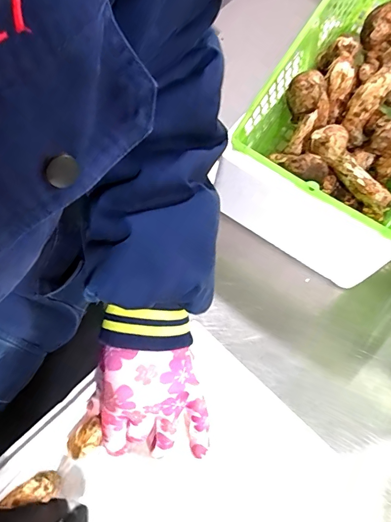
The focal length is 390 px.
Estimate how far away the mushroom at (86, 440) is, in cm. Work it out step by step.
Endpoints: (66, 451), (100, 425)
True size ≈ 3.7 cm
Size in pixels = sqrt((100 - 66)^2 + (451 - 425)^2) = 43 px
Depth = focal length * true size / size in pixels = 390 * 3.7 / 43 = 33.6 cm
